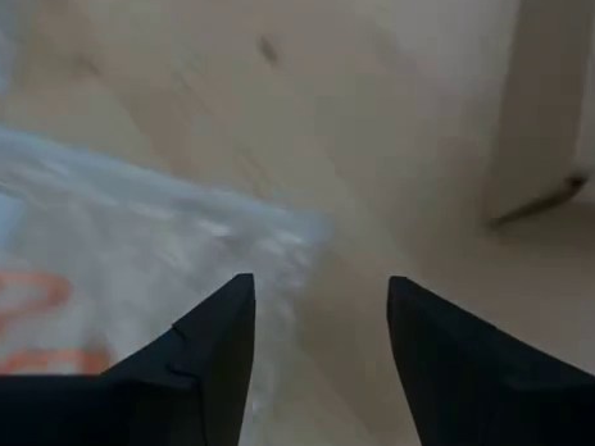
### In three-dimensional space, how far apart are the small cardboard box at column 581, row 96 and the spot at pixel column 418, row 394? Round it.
~7 cm

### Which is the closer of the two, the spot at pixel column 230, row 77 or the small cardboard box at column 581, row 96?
The small cardboard box at column 581, row 96

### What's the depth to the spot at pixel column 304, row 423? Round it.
~13 cm

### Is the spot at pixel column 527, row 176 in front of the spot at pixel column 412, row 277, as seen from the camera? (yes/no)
Yes

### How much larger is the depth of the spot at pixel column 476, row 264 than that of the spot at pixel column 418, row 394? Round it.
~4 cm

